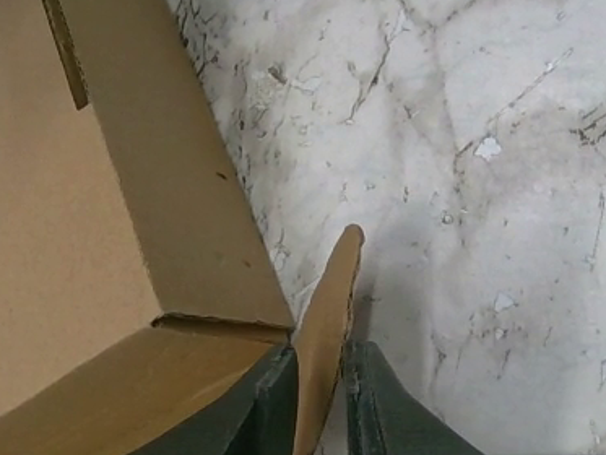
<question>Estimate how far from the lens the surface at [184, 104] is. No need to be exact.</question>
<answer>212 mm</answer>
<question>Which of these two is further from the camera: the surface at [315, 169], the surface at [590, 101]?</question>
<answer>the surface at [315, 169]</answer>
<question>Along the viewing direction, how far away is the surface at [80, 450]? No need to be exact.</question>
<answer>197 mm</answer>
<question>How distant is the surface at [307, 259] from the surface at [380, 322]? No need to be exact.</question>
<answer>32 mm</answer>
<question>What is the Euclidean distance between the surface at [184, 104] and the surface at [80, 450]? No need to be exact.</question>
<answer>114 mm</answer>
<question>distance from camera to the surface at [273, 86]? No need to be exact.</question>
<answer>220 mm</answer>
<question>What is the depth value of the surface at [307, 259]? No need to be exact.</question>
<answer>200 mm</answer>
